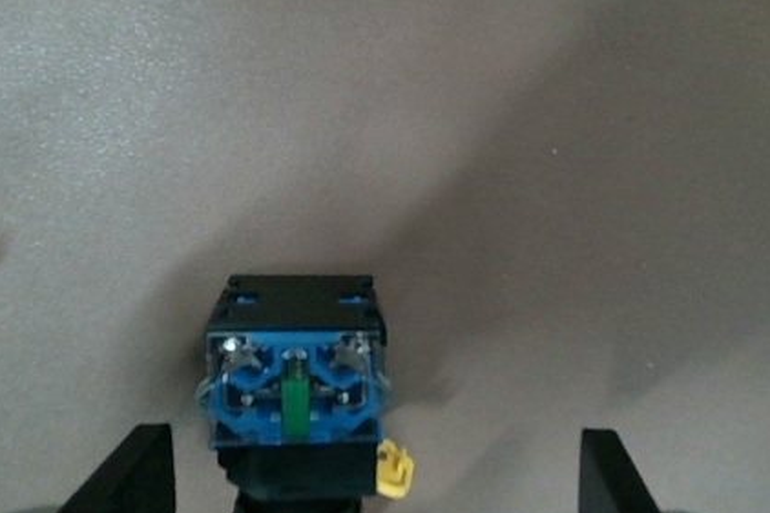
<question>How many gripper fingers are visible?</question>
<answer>Two gripper fingers</answer>
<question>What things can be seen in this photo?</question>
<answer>A small black and blue device with a green strip and a yellow tab sits on a plain grayish-brown surface, with dark gripper fingers at the bottom edge.</answer>
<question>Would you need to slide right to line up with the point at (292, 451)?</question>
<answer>No.</answer>
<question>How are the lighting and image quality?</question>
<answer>The photo is dim and slightly soft, with broad shadows across the middle and right and a brighter, shinier patch at the upper left.</answer>
